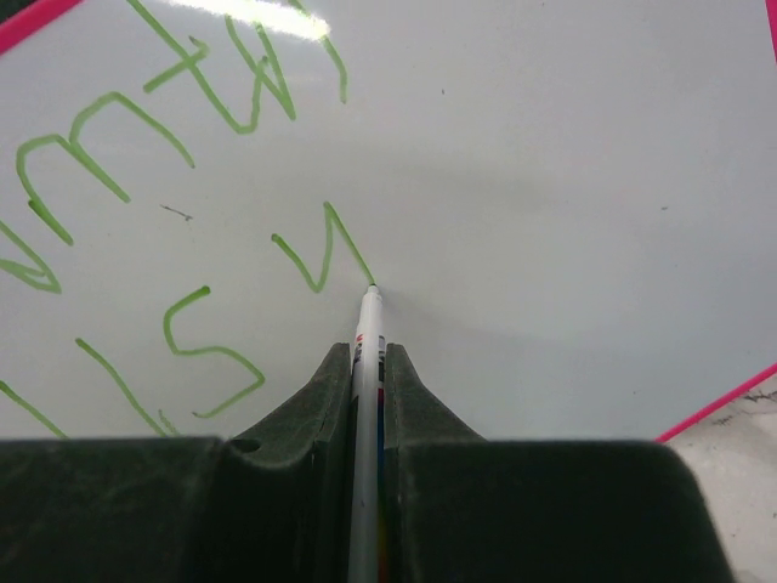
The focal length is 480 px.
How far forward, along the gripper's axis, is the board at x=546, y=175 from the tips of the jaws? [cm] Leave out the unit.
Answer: 7.1
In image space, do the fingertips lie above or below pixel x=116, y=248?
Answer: Below.
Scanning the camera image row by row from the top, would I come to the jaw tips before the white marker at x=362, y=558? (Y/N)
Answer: Y.
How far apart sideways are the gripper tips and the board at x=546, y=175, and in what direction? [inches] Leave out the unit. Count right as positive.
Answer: 2.6
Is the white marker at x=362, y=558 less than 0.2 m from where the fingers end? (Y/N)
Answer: Y.
